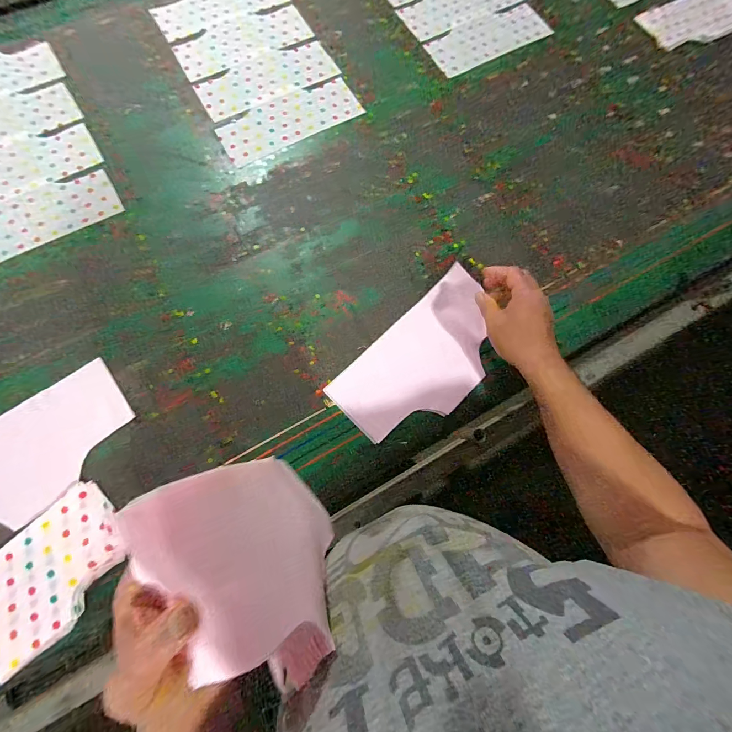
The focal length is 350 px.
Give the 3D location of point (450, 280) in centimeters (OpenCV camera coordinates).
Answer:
(13.9, -14.0, 57.8)

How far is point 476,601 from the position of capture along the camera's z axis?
27.7cm

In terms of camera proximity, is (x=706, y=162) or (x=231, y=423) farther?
(x=706, y=162)

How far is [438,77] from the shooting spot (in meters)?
0.768

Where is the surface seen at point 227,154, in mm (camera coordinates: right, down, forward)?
(-271, -416, 690)

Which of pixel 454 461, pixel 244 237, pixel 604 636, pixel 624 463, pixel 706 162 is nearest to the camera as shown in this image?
pixel 604 636

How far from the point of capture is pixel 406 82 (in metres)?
0.766

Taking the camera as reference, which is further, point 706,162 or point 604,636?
point 706,162

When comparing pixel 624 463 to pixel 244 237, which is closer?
pixel 624 463

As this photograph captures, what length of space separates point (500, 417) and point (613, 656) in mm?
338

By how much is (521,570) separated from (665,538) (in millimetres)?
175

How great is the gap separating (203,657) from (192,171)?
2.483ft

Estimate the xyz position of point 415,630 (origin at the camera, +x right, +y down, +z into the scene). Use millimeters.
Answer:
(38, 203, 270)

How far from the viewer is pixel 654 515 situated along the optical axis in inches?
13.88

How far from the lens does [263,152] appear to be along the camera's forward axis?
695 mm

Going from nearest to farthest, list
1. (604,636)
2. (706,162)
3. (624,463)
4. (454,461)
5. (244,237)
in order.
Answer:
1. (604,636)
2. (624,463)
3. (454,461)
4. (244,237)
5. (706,162)

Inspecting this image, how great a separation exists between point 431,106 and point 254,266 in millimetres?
522

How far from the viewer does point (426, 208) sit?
2.175 ft

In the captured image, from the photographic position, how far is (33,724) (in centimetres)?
51.0

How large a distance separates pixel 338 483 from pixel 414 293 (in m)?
0.343

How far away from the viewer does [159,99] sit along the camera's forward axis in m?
0.722

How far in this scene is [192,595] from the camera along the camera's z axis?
21.3 cm

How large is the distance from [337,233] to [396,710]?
2.060 feet
